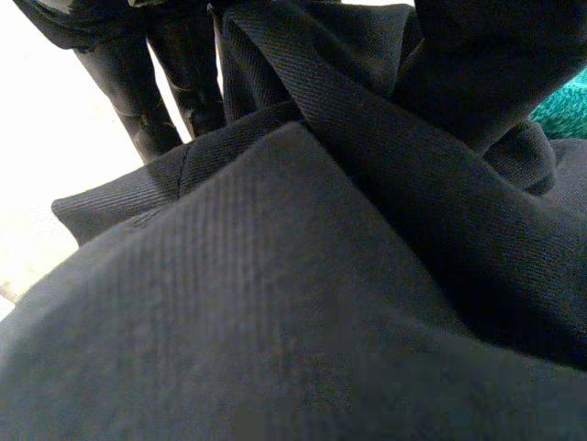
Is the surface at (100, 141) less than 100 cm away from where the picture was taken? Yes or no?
yes
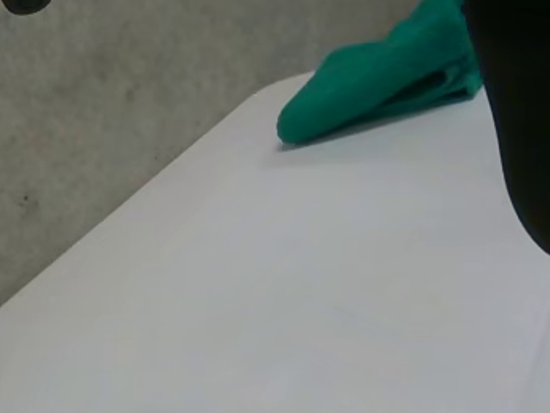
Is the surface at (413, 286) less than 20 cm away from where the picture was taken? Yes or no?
no
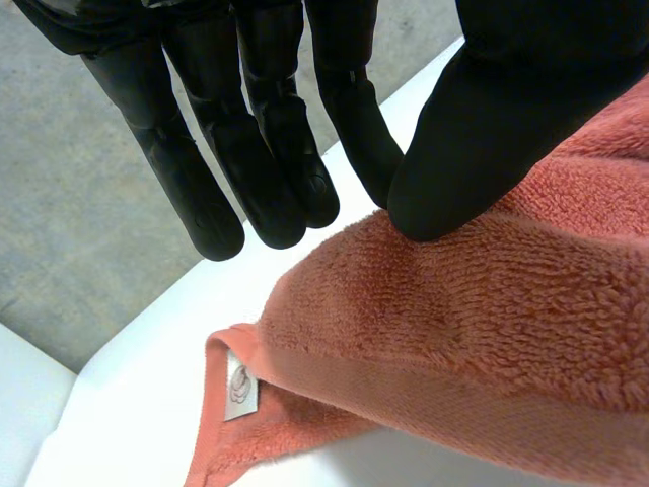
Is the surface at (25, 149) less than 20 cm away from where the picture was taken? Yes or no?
no
